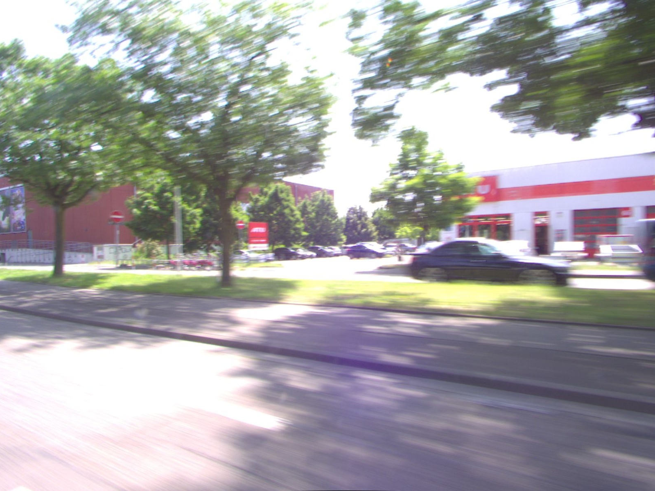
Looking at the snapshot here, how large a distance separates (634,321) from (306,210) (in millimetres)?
54223

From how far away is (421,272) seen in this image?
1237 centimetres

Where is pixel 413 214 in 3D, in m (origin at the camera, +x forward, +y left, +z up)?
(22.01, -4.76, 1.65)

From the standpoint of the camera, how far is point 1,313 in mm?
11108

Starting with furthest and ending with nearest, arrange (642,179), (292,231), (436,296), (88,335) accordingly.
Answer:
1. (292,231)
2. (642,179)
3. (436,296)
4. (88,335)

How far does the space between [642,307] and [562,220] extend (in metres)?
25.7

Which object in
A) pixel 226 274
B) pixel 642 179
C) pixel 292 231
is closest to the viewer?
pixel 226 274

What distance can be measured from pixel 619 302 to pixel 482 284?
126 inches

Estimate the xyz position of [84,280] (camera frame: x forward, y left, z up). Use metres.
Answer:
(17.62, 10.40, -1.46)

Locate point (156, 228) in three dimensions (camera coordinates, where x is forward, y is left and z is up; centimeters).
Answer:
(3227, 1343, 128)

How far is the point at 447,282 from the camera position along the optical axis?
1152cm

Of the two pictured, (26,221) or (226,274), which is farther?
(26,221)

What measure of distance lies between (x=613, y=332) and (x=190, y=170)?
12.2 meters

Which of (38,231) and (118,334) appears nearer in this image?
(118,334)

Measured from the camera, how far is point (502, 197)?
32.1 m

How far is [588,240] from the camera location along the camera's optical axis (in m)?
29.0

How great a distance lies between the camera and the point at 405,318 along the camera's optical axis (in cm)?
763

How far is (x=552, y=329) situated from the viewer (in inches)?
248

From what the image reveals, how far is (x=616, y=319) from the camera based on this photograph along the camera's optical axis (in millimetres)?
6535

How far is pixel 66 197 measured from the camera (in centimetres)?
1995

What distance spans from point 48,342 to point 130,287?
7.69 metres

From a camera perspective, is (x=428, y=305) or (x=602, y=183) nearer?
(x=428, y=305)

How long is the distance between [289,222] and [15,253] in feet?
124
